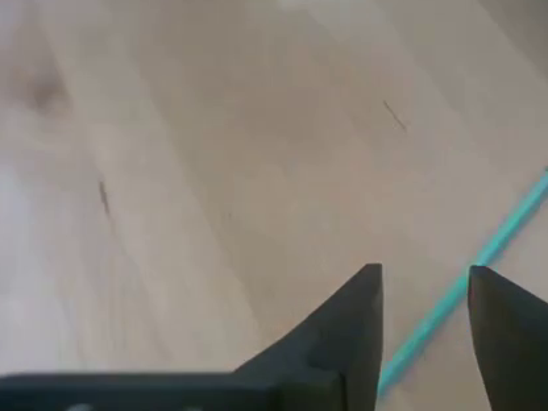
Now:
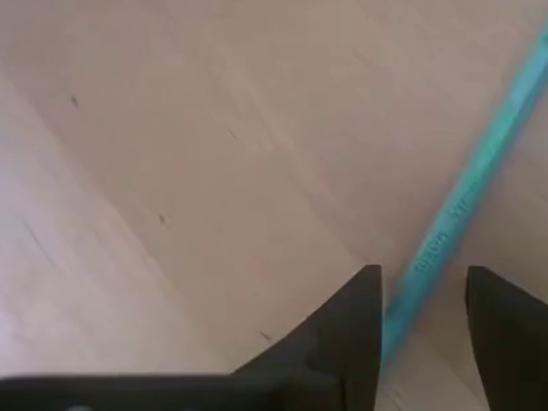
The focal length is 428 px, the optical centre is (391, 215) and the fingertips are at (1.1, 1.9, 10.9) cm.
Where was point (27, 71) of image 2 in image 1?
[208, 193]
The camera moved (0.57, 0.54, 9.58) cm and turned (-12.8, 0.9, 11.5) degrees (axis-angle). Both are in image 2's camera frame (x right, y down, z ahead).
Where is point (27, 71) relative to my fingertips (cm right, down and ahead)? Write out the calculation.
Same point in image 1: (208, 193)
Lens distortion: small
Without the rotation = (208, 193) rotated by (12.8, -0.9, -11.5) degrees = (184, 134)
Disparity in x = 184 - 27 = 157 px
Pixels from centre = 184 - 391 = -207 px
Depth = (focal length * move right - pixels from centre * move ahead) / disparity = (428 * 0.57 - (-207) * 9.58) / 157 = (243.96 - (-1983.06)) / 157 = 2227.02 / 157 = 14.2 cm
Right of the camera ≈ -12.3 cm
Down from the camera ≈ -4.8 cm
Offset = (right, down, depth) - fingertips = (-12.3, -4.8, 14.2) - (1.1, 1.9, 10.9) = (-13.4, -6.7, 3.3) cm
Is that point where the fingertips would close? no
